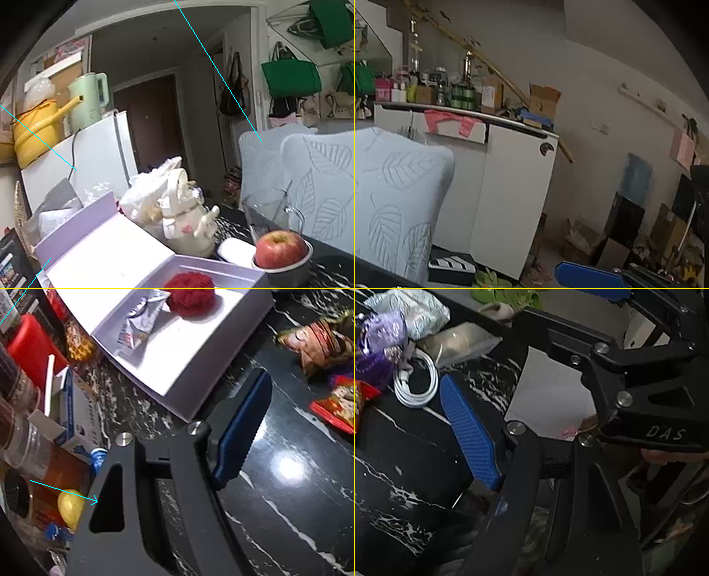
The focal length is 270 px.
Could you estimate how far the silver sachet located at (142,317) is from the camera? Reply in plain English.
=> Around 32.0 cm.
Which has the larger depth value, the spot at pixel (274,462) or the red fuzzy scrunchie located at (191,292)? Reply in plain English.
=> The red fuzzy scrunchie located at (191,292) is more distant.
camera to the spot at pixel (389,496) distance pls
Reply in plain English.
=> About 19.9 cm from the camera.
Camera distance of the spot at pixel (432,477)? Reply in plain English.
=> About 21.0 cm.
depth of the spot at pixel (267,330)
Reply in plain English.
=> I'd estimate 35.8 cm.
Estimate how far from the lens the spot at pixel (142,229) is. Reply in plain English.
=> Close to 41.1 cm.
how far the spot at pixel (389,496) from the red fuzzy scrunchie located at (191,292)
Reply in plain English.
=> roughly 36.1 cm
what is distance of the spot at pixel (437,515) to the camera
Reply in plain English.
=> I'd estimate 18.0 cm.
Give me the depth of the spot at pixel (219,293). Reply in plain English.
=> About 41.2 cm.
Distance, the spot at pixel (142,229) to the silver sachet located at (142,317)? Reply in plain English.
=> Around 21.6 cm, point to point.
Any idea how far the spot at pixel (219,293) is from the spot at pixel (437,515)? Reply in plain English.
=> 42.9 cm
